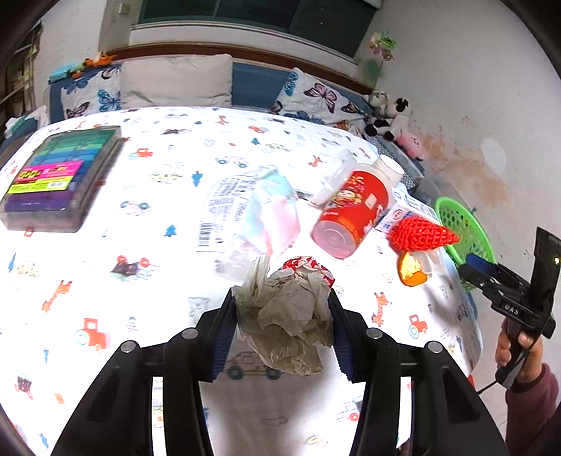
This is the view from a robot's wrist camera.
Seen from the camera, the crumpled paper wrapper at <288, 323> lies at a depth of 4 inches.
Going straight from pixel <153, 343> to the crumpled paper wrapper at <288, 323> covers 5 inches.
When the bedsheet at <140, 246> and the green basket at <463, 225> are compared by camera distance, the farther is the green basket.
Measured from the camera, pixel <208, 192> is 9 inches away.
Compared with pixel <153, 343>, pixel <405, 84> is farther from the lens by 37 inches.
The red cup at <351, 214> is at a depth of 9 inches.
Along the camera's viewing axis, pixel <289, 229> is 9 inches out.
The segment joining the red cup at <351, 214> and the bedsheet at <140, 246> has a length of 9 inches.
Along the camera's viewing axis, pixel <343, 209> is 9 inches out.
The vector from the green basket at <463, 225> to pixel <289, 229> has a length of 23 inches.
